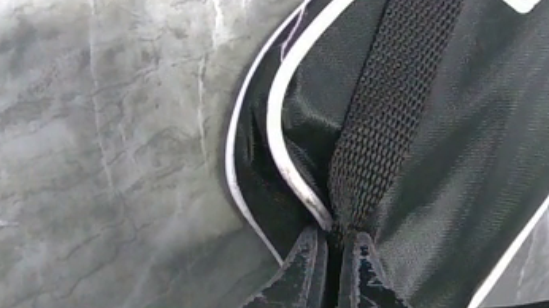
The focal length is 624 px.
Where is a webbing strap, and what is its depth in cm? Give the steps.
Position in the image: (410, 24)
Edge pixels: (386, 5), (453, 30)
Size in the image = sqrt((453 - 386)^2 + (30 - 5)^2) = 72 px
True size ≈ 2.0 cm
Depth = focal length * true size / size in the image = 624 * 2.0 / 72 = 17.3 cm
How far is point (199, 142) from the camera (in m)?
0.15
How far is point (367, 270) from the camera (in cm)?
11.4
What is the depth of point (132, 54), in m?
0.13
